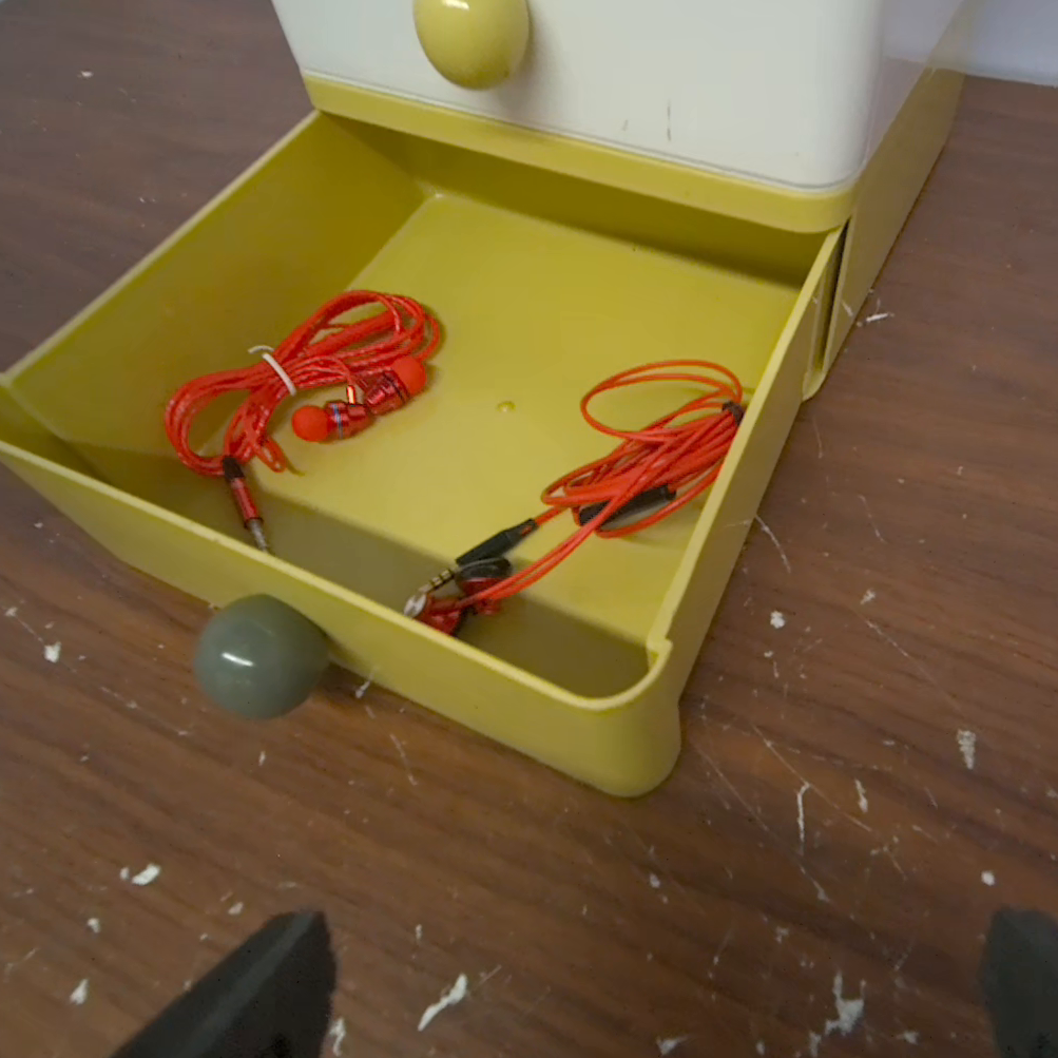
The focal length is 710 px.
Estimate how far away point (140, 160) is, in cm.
39.5
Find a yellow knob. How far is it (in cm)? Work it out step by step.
Pixel: (473, 23)
Edge pixels: (415, 27), (526, 6)
Size in the image = sqrt((526 - 415)**2 + (27 - 6)**2) = 113 px
Actual size ~ 2.9 cm
Distance = focal length * actual size / size in the image = 710 * 2.9 / 113 = 18.2 cm
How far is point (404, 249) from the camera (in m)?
0.302
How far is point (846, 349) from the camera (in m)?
0.268
